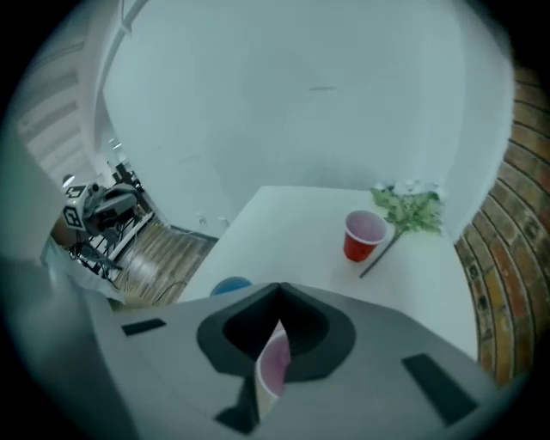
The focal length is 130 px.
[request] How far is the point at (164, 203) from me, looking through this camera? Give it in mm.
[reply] 1241 mm, roughly.
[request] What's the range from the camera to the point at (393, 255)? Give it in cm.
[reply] Roughly 20.5 cm.
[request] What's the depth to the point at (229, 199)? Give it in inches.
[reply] That's 30.6 in.
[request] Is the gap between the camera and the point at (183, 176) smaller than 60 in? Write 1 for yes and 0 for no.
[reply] 1
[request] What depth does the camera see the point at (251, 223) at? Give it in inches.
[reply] Maybe 13.6 in.
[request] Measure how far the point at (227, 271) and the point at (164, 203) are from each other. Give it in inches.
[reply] It comes to 64.6 in.
